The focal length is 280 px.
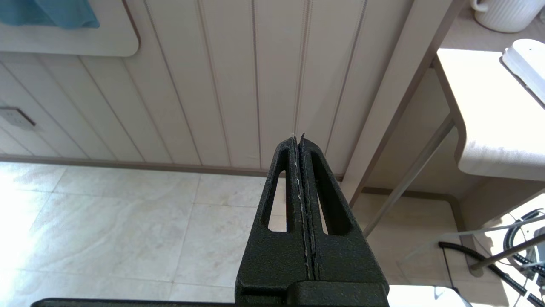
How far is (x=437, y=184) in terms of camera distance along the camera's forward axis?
40.81 inches

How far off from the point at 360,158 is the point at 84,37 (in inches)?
30.90

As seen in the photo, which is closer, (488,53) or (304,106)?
(488,53)

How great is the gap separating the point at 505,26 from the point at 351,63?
29.2 centimetres

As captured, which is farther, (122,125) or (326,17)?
(122,125)

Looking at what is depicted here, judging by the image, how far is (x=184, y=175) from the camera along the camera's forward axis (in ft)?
3.590

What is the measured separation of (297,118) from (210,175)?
0.455 m

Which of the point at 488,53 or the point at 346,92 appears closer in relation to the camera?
the point at 488,53

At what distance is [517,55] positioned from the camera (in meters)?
0.409

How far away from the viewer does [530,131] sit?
0.354 meters

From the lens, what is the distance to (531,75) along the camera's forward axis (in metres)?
0.394

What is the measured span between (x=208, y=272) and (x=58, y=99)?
0.715 meters

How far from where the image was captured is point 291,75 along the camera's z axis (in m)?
0.716

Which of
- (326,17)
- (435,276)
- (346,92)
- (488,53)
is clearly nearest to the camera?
(488,53)

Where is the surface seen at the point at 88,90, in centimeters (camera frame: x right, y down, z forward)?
(-54.2, -19.8, 79.3)

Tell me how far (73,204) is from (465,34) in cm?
131.3

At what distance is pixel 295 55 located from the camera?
669mm

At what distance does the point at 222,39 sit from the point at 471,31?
500mm

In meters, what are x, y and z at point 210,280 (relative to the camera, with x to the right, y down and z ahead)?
(-0.207, 0.397, 0.885)

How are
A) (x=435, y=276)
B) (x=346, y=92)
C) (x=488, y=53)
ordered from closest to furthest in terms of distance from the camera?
(x=488, y=53) → (x=346, y=92) → (x=435, y=276)

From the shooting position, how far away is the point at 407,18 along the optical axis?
555mm

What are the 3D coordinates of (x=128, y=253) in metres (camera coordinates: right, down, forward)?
(-0.501, 0.330, 0.938)

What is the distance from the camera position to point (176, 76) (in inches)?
29.02
